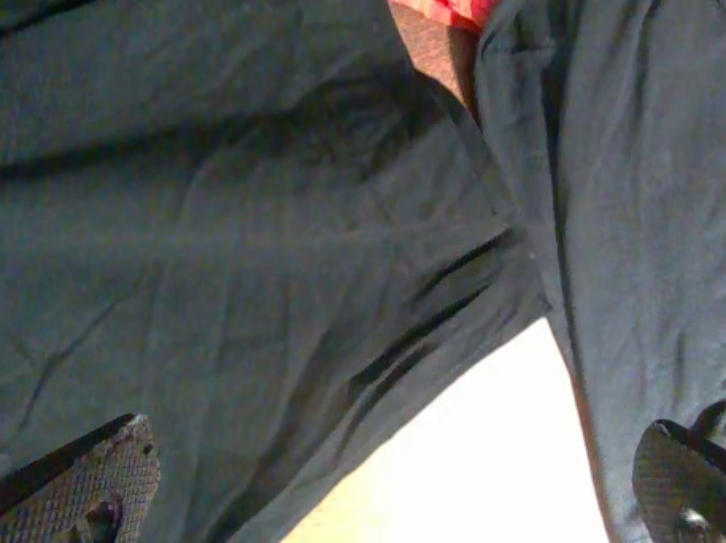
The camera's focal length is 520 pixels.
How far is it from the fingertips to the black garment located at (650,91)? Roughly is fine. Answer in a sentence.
The black garment located at (650,91) is 283mm away.
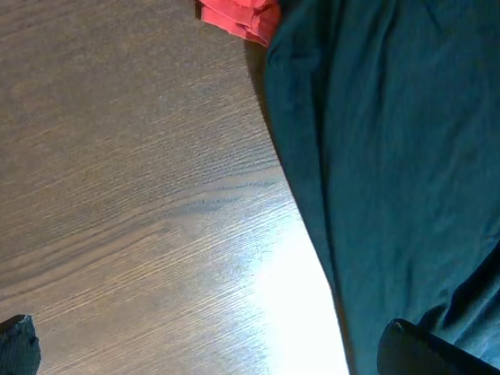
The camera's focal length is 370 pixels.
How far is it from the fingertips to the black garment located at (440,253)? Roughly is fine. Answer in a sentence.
The black garment located at (440,253) is 324mm away.
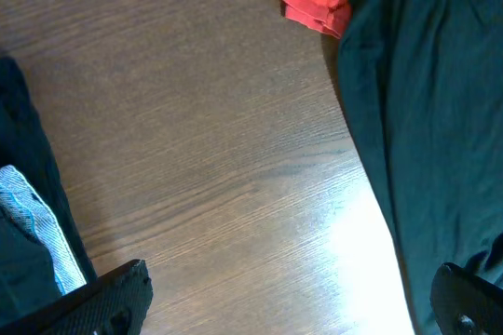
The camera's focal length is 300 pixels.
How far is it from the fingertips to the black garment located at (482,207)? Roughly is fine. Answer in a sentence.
The black garment located at (482,207) is 324mm away.
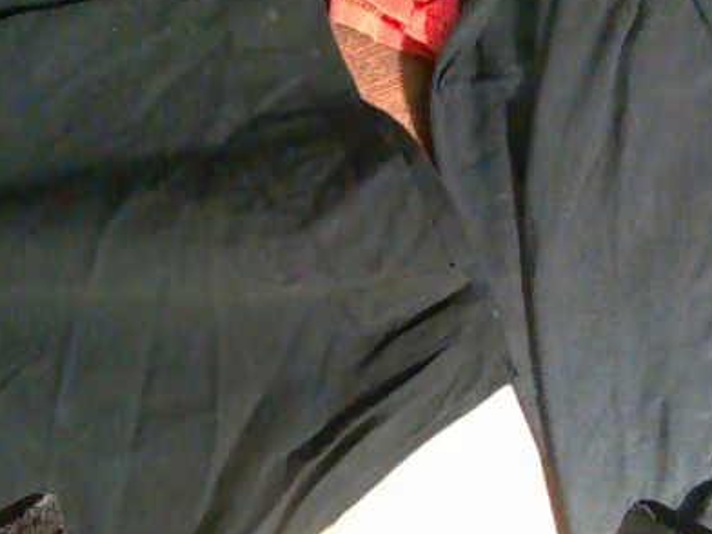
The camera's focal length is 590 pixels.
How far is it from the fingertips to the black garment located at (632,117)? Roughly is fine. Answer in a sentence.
The black garment located at (632,117) is 285mm away.
